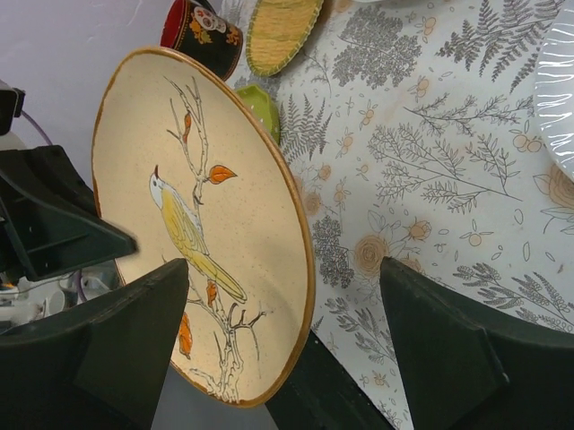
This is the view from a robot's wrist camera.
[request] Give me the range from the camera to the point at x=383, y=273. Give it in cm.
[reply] 14.6cm
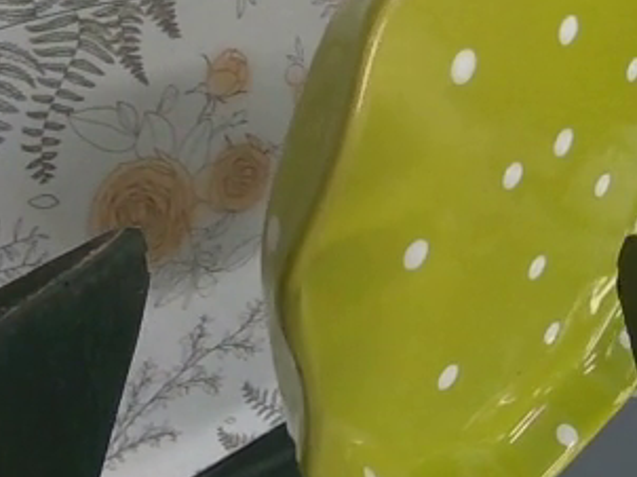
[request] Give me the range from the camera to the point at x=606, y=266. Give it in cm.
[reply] 25.3cm
